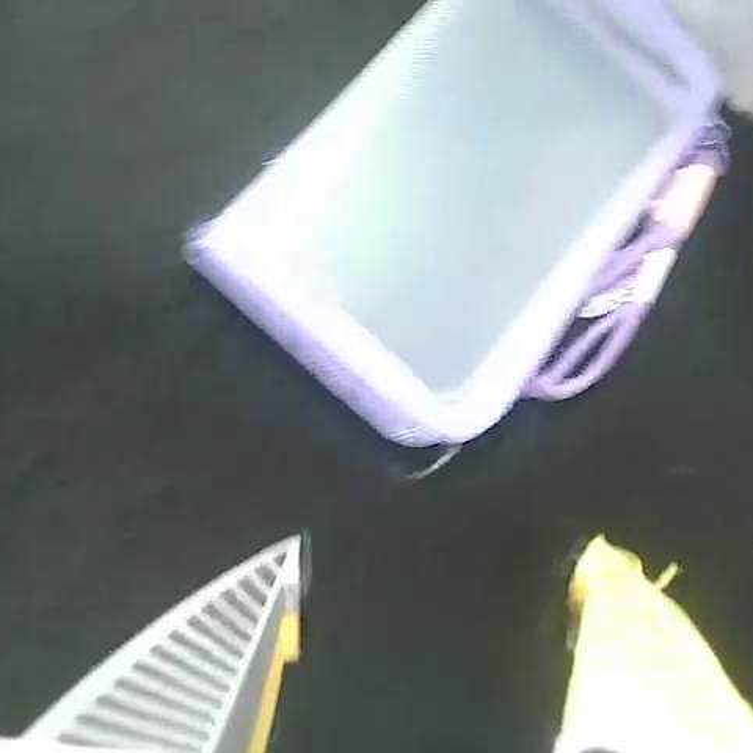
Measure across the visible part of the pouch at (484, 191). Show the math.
Actual size ≈ 15.0 cm
Opposite edges: (365, 69), (630, 341)
Size in the image = √((630 - 365)² + (341 - 69)²) = 380 px
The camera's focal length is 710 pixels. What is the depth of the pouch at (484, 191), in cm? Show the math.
Depth = focal length × actual size / size in the image = 710 × 15.0 / 380 = 28.0 cm
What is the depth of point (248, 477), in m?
0.251
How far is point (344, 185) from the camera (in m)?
0.265
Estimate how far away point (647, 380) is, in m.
0.290
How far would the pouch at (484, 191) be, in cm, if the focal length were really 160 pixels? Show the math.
Depth = focal length × actual size / size in the image = 160 × 15.0 / 380 = 6.3 cm
